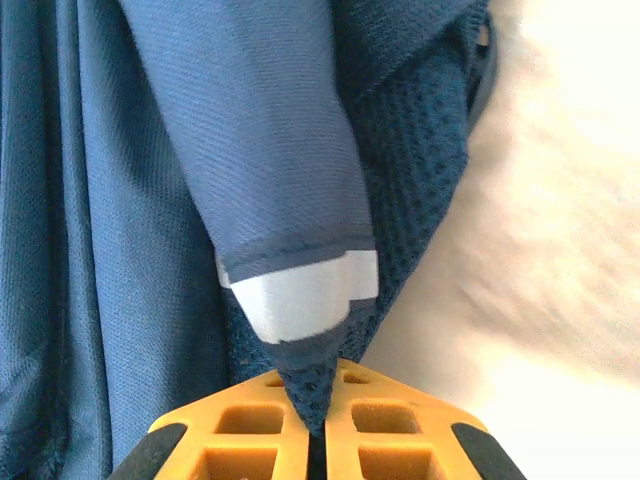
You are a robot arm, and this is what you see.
So how far away from us is the surface at [276, 257] in this picture?
Answer:
62 mm.
Give me the range from the camera to the surface at [577, 344].
Answer:
93 mm.
Tell me how far into the scene the surface at [557, 146] sits, measured from the camera.
Answer:
93 mm.
